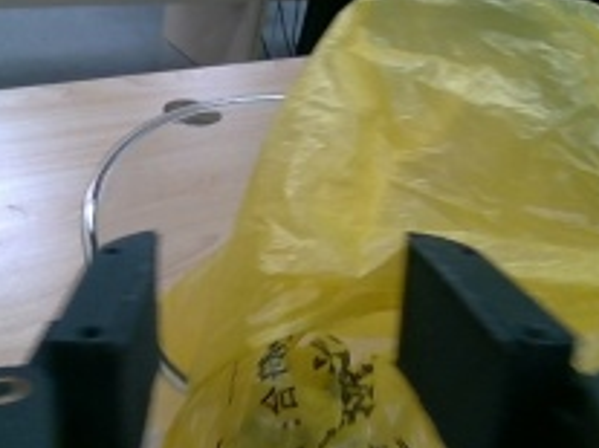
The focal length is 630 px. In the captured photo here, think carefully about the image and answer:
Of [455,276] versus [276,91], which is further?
[276,91]

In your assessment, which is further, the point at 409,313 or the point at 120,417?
the point at 409,313

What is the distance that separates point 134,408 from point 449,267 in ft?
0.161

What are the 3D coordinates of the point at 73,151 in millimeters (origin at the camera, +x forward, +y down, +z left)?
(463, -55, 172)

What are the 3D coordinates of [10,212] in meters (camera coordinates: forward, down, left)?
(0.388, -0.008, 0.187)

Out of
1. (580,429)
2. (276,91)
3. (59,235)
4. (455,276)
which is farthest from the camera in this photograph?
(276,91)

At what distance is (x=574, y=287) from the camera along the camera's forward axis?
134 millimetres

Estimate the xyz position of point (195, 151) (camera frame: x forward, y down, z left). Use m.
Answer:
(0.503, -0.058, 0.085)

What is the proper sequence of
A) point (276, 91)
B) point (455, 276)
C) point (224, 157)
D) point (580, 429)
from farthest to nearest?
point (276, 91)
point (224, 157)
point (455, 276)
point (580, 429)

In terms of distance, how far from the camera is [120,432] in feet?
0.240

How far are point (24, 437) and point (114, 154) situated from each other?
0.440 m

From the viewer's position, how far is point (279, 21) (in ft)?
7.043

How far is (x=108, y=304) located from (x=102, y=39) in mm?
2487

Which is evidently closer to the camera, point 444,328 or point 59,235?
point 444,328

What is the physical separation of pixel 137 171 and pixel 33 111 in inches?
4.73

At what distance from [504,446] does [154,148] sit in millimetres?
448

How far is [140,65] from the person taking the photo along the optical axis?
2.229 m

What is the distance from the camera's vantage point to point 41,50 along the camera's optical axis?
2.149m

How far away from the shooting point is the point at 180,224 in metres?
0.421

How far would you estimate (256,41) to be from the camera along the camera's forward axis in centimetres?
210.7

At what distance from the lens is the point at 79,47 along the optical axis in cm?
223.3

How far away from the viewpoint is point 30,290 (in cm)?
33.6

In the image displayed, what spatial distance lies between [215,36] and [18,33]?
73.5cm
